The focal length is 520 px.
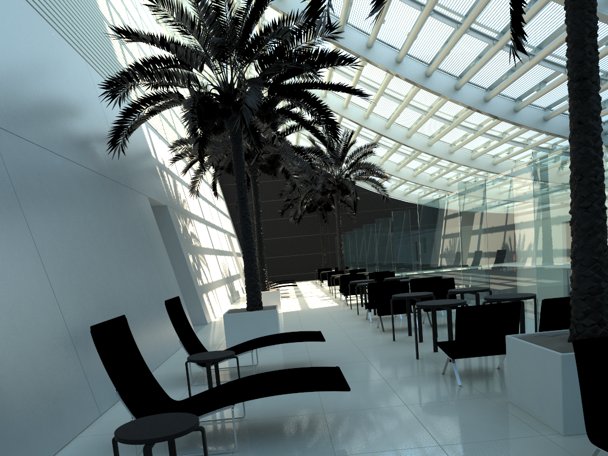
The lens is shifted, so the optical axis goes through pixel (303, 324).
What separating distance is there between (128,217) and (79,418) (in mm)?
5202

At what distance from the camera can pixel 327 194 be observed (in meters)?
23.5

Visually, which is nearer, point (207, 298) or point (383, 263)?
point (207, 298)

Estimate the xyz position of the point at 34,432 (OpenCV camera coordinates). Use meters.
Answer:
(-2.29, 0.92, 4.41)

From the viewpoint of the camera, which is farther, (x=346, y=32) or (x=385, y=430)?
(x=346, y=32)

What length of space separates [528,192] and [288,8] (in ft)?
35.4

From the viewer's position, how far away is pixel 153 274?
32.6ft

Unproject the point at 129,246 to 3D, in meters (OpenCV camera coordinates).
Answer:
(-3.01, -1.35, 8.92)

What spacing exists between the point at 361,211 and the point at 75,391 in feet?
100

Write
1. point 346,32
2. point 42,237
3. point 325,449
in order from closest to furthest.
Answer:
1. point 325,449
2. point 42,237
3. point 346,32

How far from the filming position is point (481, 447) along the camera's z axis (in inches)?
154

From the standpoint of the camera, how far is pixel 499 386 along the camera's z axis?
5538 millimetres

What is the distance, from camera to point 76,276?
20.7 ft

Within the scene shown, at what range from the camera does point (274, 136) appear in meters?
11.9

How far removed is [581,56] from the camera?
4.18m

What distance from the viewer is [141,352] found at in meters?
7.80

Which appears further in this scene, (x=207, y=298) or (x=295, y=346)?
(x=207, y=298)

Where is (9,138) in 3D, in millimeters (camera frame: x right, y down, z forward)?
(-3244, -2054, 5708)

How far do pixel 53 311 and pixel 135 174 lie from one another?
6.50 m

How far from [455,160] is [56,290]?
19.4 metres

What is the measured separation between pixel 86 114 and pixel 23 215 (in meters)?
4.30

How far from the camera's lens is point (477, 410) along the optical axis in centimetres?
480

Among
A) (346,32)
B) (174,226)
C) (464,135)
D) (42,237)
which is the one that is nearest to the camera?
(42,237)
